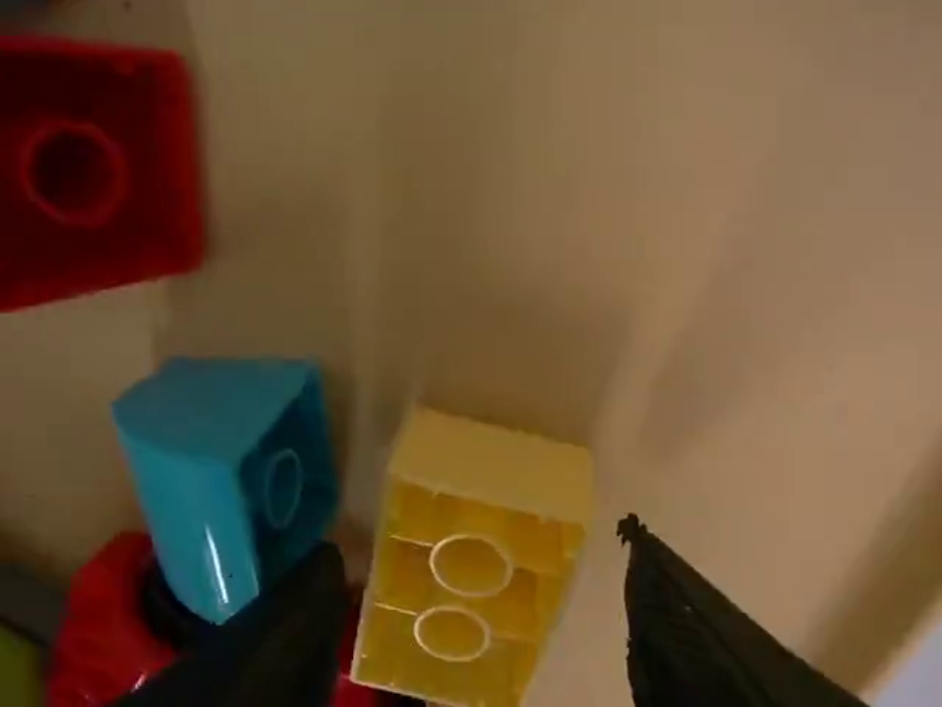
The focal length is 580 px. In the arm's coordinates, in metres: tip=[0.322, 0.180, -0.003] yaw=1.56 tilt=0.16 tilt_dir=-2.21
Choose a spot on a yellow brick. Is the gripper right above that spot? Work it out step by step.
Yellow brick: at (468, 567)
Where the gripper would land: (486, 567)
Offset right in the image ≈ -0.003 m
Offset up in the image ≈ 0.001 m
Image right, in the arm's axes = (cos(yaw), sin(yaw)) = (cos(1.56), sin(1.56)) = (0.011, 1.000)
Image up, in the arm's axes = (-sin(yaw), cos(yaw)) = (-1.000, 0.011)
Move = offset right * image right + offset up * image up = -0.003 * (0.011, 1.000) + 0.001 * (-1.000, 0.011) = (-0.001, -0.003) m
New position = tip + move = (0.322, 0.180) + (-0.001, -0.003) = (0.321, 0.177) m
Distance to move = sqrt((-0.001)^2 + (-0.003)^2) = 0.003 m
Lined up (within 0.02 m)? 0.003 < 0.02, so yes
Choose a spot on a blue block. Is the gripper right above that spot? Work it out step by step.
Blue block: at (221, 473)
Where the gripper would land: (486, 567)
Offset right in the image ≈ -0.036 m
Offset up in the image ≈ 0.023 m
Image right, in the arm's axes = (cos(yaw), sin(yaw)) = (cos(1.56), sin(1.56)) = (0.011, 1.000)
Image up, in the arm's axes = (-sin(yaw), cos(yaw)) = (-1.000, 0.011)
Move = offset right * image right + offset up * image up = -0.036 * (0.011, 1.000) + 0.023 * (-1.000, 0.011) = (-0.023, -0.036) m
New position = tip + move = (0.322, 0.180) + (-0.023, -0.036) = (0.299, 0.144) m
Distance to move = sqrt((-0.023)^2 + (-0.036)^2) = 0.043 m
Lined up (within 0.02 m)? 0.043 >= 0.02, so no
